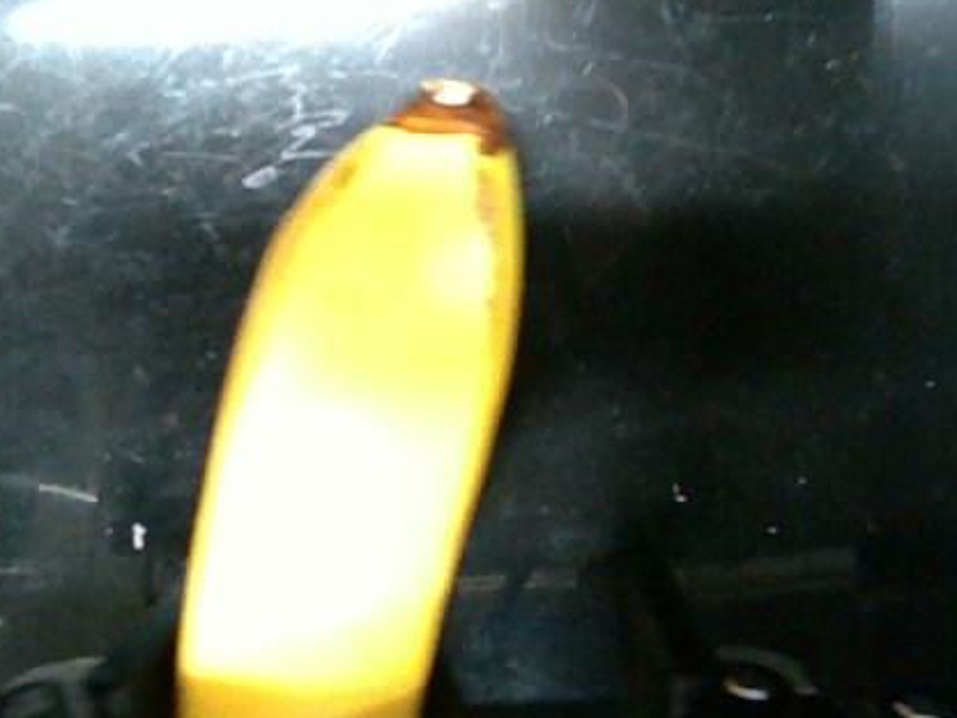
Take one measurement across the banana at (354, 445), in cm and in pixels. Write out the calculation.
Actual size ≈ 3.4 cm
Opposite edges: (218, 416), (485, 474)
Size in the image = √((485 - 218)² + (474 - 416)²) = 273 px
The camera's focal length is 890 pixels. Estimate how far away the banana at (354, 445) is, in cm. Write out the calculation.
Depth = focal length × actual size / size in the image = 890 × 3.4 / 273 = 11.1 cm
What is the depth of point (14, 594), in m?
0.150
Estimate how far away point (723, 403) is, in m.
0.148
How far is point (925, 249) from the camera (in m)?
0.145
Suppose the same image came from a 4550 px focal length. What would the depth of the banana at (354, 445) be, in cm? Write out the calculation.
Depth = focal length × actual size / size in the image = 4550 × 3.4 / 273 = 56.7 cm
